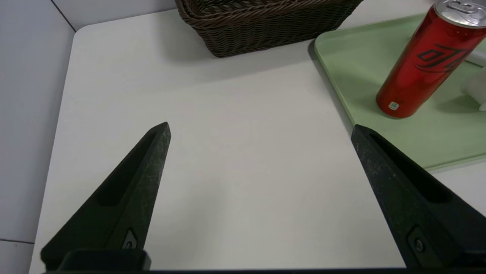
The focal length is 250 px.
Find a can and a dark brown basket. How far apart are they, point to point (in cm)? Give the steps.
Can: at (449, 33), depth ≈ 22.7 cm
Dark brown basket: at (240, 27), depth ≈ 34.8 cm
Difference across the image ≈ 20.6 cm
Depth difference = 34.8 − 22.7 = 12.1 cm
Distance = √(difference across the image² + depth difference²) = √(20.6² + 12.1²) = 23.9 cm
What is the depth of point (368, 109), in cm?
35.3
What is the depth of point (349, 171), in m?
0.312
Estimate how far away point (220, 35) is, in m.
0.356
